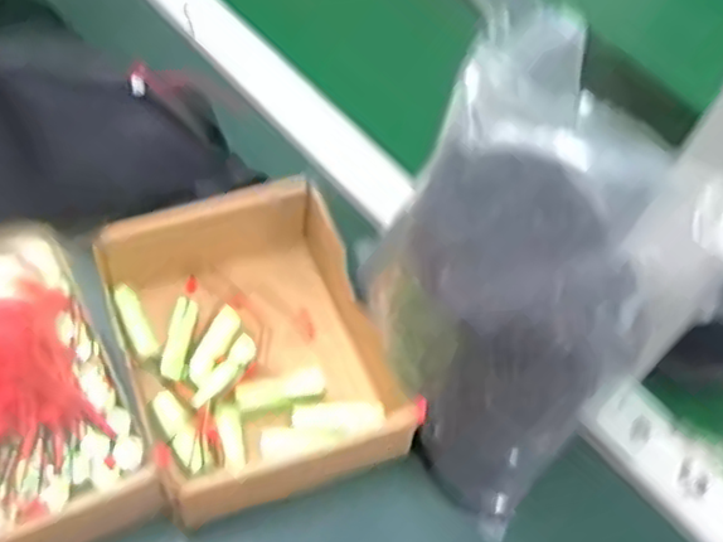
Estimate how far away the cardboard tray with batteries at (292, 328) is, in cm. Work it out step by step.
Opposite edges: (205, 199), (303, 493)
Actual span ≈ 17.1 cm
Span in the image = √((303 − 205)² + (493 − 199)²) = 310 px
Focal length ≈ 790 px
Distance from the camera = focal length × actual span ÷ span in the image = 790 × 17.1 ÷ 310 = 43.6 cm
